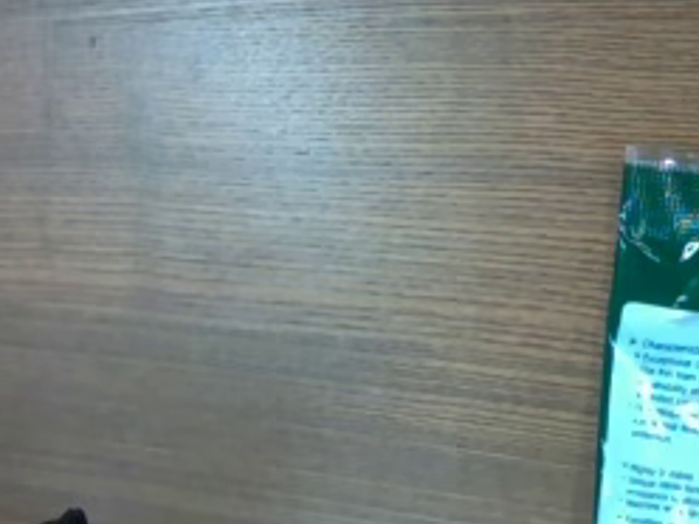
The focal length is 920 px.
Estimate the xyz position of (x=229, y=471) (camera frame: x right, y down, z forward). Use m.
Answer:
(-0.038, 0.071, 0.326)

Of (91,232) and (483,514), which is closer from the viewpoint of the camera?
(483,514)

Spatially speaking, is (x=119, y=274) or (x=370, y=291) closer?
(x=370, y=291)

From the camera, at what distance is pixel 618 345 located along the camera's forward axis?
0.838 feet

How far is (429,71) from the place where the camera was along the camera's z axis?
28.4cm

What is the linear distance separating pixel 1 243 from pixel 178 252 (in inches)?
2.99

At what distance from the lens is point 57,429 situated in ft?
1.175

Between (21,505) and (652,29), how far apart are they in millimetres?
282

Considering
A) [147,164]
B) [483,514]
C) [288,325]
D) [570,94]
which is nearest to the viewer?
[570,94]

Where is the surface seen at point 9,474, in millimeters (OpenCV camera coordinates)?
(-121, 78, 369)

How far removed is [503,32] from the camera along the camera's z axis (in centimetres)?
27.2

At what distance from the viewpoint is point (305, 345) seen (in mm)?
310

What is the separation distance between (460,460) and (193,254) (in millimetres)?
115

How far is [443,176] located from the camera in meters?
0.284

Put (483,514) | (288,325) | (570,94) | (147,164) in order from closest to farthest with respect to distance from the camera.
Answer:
(570,94) → (483,514) → (288,325) → (147,164)

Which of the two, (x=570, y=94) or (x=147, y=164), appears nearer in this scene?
(x=570, y=94)

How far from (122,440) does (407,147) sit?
0.149 metres

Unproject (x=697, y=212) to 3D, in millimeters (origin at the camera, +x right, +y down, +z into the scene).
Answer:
(98, -14, 244)

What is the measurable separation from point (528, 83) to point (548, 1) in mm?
25

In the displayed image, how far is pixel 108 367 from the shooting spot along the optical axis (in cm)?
34.6

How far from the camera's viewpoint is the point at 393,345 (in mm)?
296

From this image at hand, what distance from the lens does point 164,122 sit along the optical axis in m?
0.329
